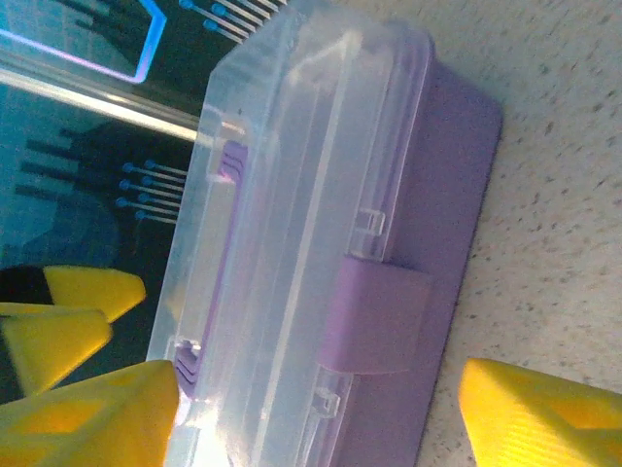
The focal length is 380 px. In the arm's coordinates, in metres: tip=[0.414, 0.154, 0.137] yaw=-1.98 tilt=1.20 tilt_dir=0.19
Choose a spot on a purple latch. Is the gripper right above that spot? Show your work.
Purple latch: pixel (375, 317)
Going straight down, the gripper lands at: (565, 387)
Error right in the picture ≈ -0.037 m
Error up in the picture ≈ 0.028 m
Picture right, in the arm's axes = (cos(yaw), sin(yaw)) = (cos(-1.98), sin(-1.98)) = (-0.398, -0.917)
Picture up, in the arm's axes = (-sin(yaw), cos(yaw)) = (0.917, -0.398)
Move = error right × picture right + error up × picture up = -0.037 × (-0.398, -0.917) + 0.028 × (0.917, -0.398) = (0.040, 0.023) m
New position = tip + move = (0.414, 0.154) + (0.040, 0.023) = (0.454, 0.177) m
Length of the move = √(0.040² + 0.023²) = 0.046 m
Lined up (within 0.02 m)? 0.046 ≥ 0.02, so no
